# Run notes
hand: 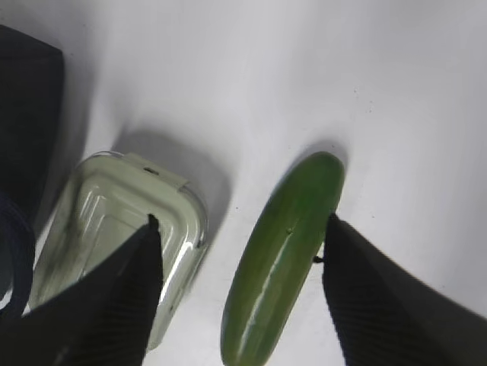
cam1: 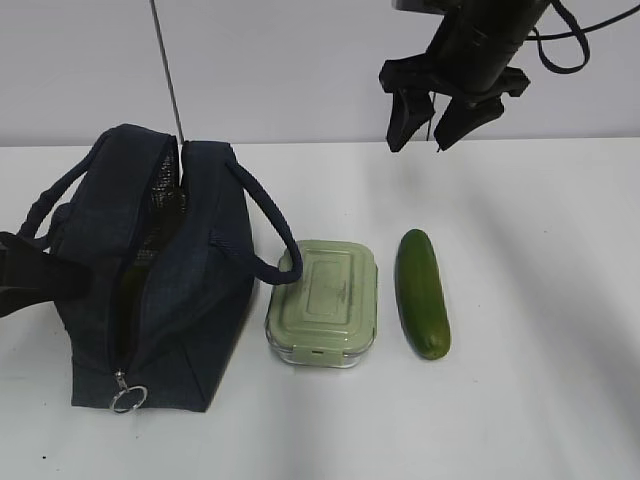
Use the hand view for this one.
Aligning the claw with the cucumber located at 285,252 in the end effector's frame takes 3.1 centimetres right and 8.2 centimetres down.
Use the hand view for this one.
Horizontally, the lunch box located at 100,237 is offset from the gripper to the left.
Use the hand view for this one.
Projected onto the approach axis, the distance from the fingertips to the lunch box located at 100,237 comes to 11.9 centimetres.
